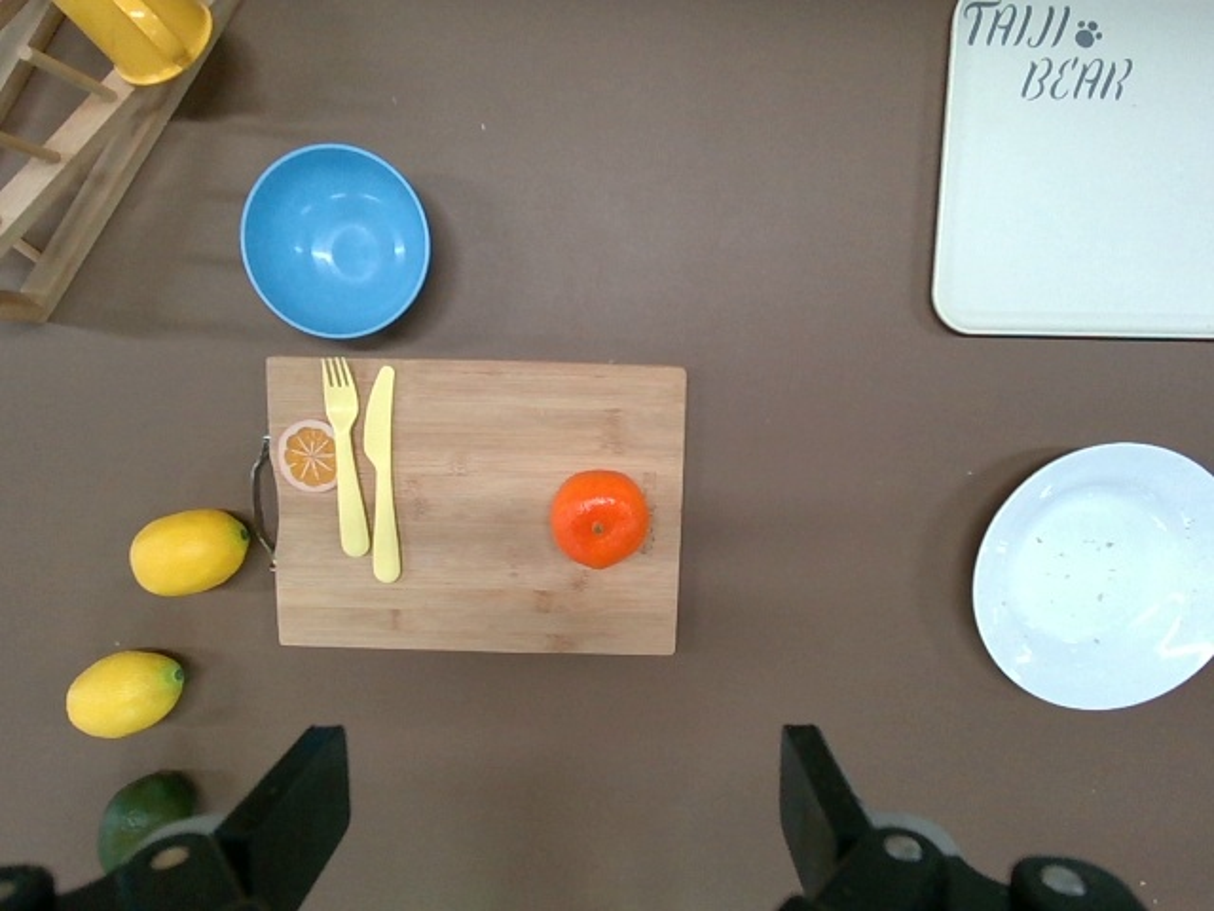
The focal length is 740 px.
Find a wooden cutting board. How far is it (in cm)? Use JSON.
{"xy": [490, 435], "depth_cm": 58.0}
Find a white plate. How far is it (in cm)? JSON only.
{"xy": [1093, 574], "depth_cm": 61.4}
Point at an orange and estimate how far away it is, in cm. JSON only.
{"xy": [600, 511], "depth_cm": 53.3}
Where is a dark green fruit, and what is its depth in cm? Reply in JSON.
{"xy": [162, 798], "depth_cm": 58.8}
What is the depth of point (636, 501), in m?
0.545
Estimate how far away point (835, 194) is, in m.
0.568
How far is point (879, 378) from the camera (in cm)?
58.9
